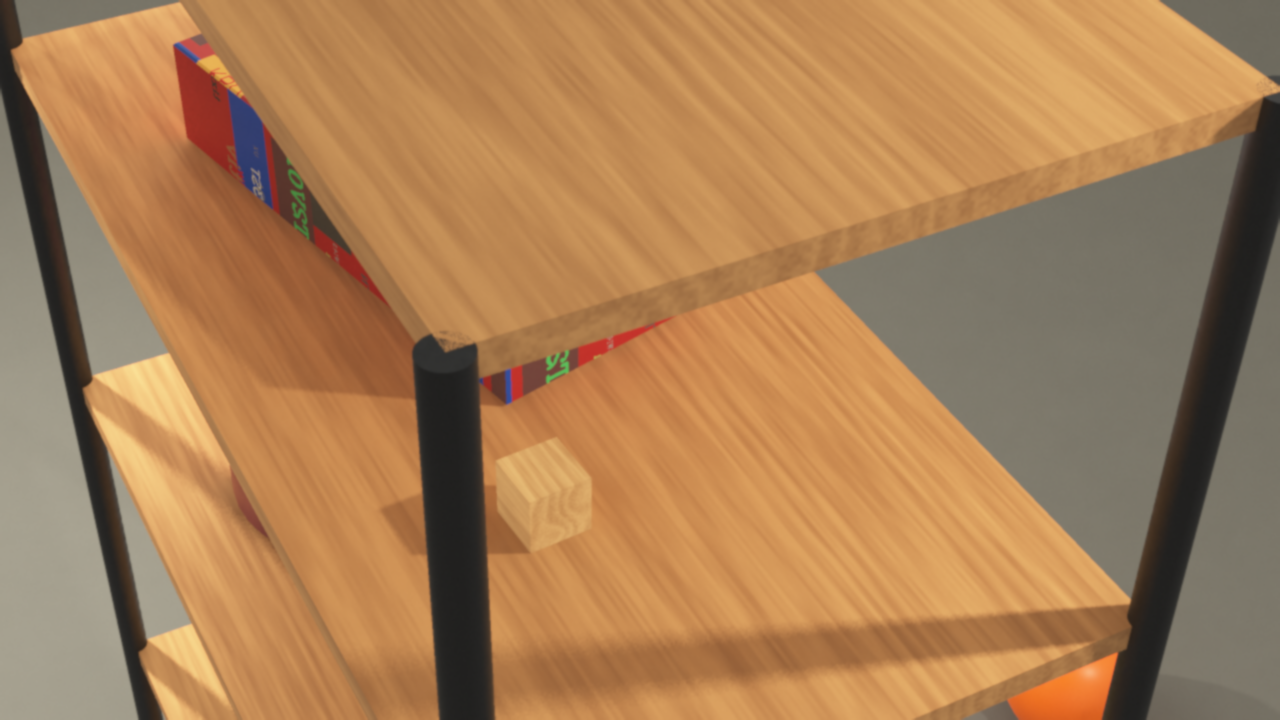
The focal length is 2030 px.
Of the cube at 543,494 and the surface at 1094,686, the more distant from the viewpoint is the surface at 1094,686.
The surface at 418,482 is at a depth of 0.585 m.
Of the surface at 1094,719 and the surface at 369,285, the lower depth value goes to the surface at 369,285.
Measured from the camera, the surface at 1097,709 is 1.120 m away.
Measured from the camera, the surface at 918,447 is 0.600 m away.
